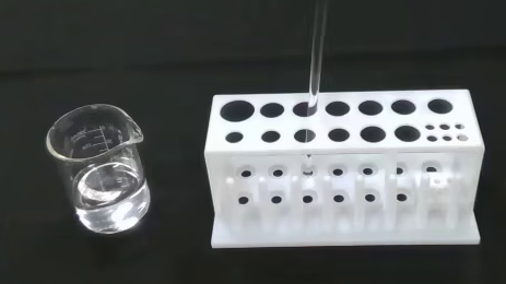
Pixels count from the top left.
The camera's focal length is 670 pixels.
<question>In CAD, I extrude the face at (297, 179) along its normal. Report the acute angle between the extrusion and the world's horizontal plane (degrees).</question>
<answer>3</answer>
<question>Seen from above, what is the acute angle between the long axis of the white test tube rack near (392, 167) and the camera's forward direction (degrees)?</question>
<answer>81</answer>
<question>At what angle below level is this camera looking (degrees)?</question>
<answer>45</answer>
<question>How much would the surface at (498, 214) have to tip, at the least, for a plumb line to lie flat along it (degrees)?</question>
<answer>90</answer>
